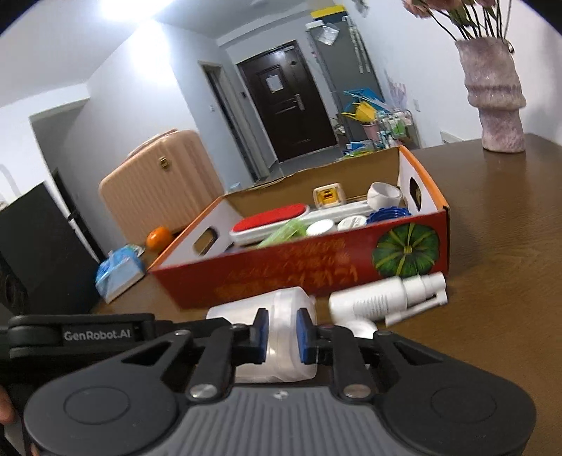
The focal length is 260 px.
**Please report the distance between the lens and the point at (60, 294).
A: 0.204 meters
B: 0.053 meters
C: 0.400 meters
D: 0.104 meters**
C

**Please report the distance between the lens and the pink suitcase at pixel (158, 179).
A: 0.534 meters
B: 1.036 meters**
A

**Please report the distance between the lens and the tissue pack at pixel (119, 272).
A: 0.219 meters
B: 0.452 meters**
B

